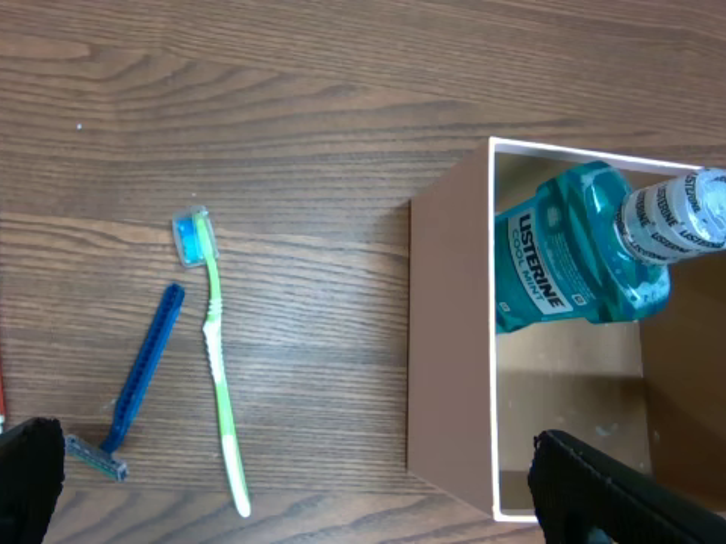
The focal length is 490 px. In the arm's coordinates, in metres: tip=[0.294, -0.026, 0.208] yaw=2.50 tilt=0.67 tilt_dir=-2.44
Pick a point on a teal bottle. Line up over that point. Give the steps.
Teal bottle: at (590, 241)
Spot straight below the gripper: (230, 395)
Error right in the image ≈ 0.148 m
Error up in the image ≈ 0.072 m
Image right, in the arm's axes = (cos(yaw), sin(yaw)) = (cos(2.50), sin(2.50)) = (-0.801, 0.598)
Image up, in the arm's axes = (-sin(yaw), cos(yaw)) = (-0.598, -0.801)
Move = error right × image right + error up × image up = 0.148 × (-0.801, 0.598) + 0.072 × (-0.598, -0.801) = (-0.162, 0.031) m
Goal = tip + move = (0.294, -0.026) + (-0.162, 0.031) = (0.132, 0.005) m
Distance to move = √((-0.162)² + 0.031²) = 0.165 m
Lined up before moving (within 0.02 m)? 0.165 ≥ 0.02, so no
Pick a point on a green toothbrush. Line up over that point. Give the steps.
Green toothbrush: at (191, 225)
Spot straight below the gripper: (230, 395)
Error right in the image ≈ -0.028 m
Error up in the image ≈ 0.103 m
Image right, in the arm's axes = (cos(yaw), sin(yaw)) = (cos(2.50), sin(2.50)) = (-0.801, 0.598)
Image up, in the arm's axes = (-sin(yaw), cos(yaw)) = (-0.598, -0.801)
Move = error right × image right + error up × image up = -0.028 × (-0.801, 0.598) + 0.103 × (-0.598, -0.801) = (-0.039, -0.099) m
Goal = tip + move = (0.294, -0.026) + (-0.039, -0.099) = (0.255, -0.125) m
Distance to move = √((-0.039)² + (-0.099)²) = 0.106 m
Lined up before moving (within 0.02 m)? 0.106 ≥ 0.02, so no
